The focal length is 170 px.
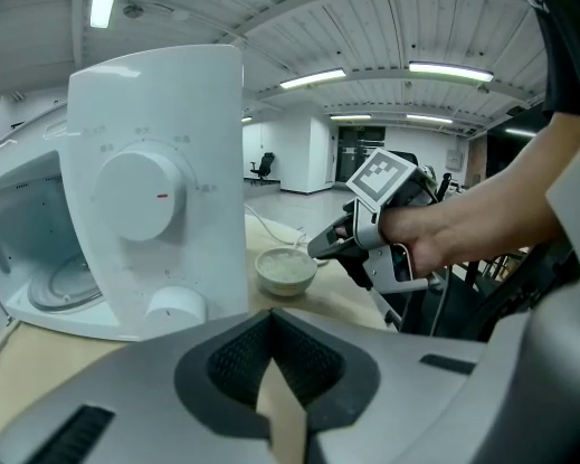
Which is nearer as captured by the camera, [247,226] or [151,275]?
[151,275]

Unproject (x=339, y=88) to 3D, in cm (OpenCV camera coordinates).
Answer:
(131.3, -351.4, 338.1)

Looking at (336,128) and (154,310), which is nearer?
(154,310)

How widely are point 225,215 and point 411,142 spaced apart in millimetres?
7080

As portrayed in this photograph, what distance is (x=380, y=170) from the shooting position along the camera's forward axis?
0.178 meters

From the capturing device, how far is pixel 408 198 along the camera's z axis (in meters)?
0.166

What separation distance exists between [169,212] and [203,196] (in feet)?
0.070

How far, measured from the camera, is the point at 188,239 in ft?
0.262

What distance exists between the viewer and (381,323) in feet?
0.737

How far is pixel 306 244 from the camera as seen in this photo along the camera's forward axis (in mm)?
449

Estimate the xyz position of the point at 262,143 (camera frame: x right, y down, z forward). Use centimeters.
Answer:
(-93.2, -310.6, 542.5)

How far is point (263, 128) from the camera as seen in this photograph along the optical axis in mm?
5159

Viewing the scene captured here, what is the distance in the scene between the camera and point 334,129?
553.4cm

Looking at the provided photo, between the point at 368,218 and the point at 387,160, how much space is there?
0.238ft

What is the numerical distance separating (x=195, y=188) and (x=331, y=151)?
21.691 feet

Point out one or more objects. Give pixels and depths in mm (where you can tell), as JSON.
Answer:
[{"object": "large dial", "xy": [142, 196], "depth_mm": 51}, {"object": "smaller knob", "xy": [172, 305], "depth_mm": 79}, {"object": "glass turntable", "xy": [65, 286]}]

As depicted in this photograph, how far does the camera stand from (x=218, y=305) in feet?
0.339
